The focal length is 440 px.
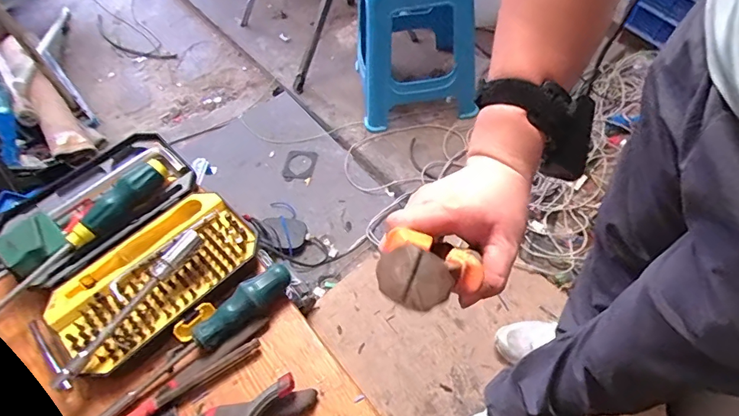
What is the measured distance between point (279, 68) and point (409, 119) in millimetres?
677

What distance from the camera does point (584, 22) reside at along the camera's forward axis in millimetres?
330

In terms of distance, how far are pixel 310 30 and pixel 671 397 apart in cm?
192.2

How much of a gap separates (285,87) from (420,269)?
5.709 feet

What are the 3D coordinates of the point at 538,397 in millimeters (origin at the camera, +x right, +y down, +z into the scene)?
(314, 352, 815)

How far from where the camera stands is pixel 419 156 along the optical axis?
144.2 cm

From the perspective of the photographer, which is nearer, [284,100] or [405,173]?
[405,173]

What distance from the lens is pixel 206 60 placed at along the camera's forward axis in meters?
2.150

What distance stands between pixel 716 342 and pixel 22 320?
2.142 ft

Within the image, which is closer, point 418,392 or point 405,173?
point 418,392

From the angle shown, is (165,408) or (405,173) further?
(405,173)

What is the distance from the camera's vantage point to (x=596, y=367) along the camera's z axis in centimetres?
60.1

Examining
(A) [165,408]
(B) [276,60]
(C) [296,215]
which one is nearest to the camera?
(A) [165,408]

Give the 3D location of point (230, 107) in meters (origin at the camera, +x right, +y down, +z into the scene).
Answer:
(-0.587, -0.427, 1.863)

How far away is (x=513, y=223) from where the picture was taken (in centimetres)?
32.0

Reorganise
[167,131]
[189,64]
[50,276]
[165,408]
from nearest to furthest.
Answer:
[165,408] < [50,276] < [167,131] < [189,64]

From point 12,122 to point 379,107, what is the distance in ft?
3.469

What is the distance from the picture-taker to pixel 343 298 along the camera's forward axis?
3.913 feet

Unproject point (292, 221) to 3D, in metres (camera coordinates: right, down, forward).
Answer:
(-0.235, 0.043, 1.352)

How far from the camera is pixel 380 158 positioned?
1.486 meters

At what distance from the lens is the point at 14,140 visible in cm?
123.9

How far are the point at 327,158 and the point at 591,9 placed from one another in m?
1.240

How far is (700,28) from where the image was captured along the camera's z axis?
17.37 inches
